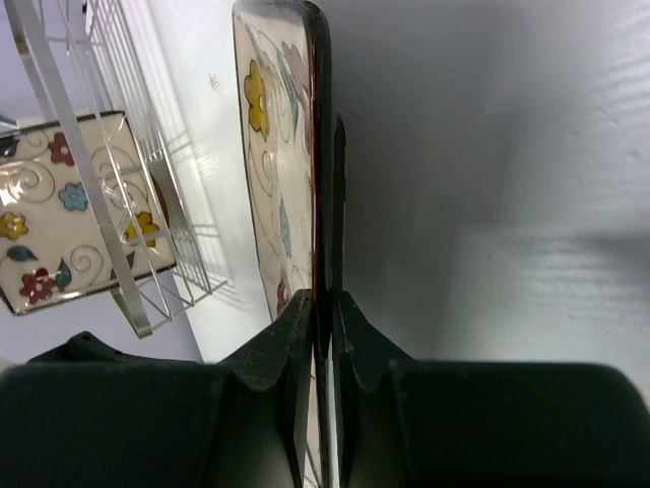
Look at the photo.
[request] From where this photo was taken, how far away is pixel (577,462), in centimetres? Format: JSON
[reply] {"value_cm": 2.9}
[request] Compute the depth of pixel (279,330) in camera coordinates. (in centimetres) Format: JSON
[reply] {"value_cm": 10.0}
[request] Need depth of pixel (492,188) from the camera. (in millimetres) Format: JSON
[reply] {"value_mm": 152}
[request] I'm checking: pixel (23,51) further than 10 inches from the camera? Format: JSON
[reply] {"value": true}
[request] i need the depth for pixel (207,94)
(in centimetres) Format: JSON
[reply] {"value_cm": 35.1}
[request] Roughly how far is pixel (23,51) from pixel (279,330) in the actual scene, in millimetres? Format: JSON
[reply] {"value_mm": 693}
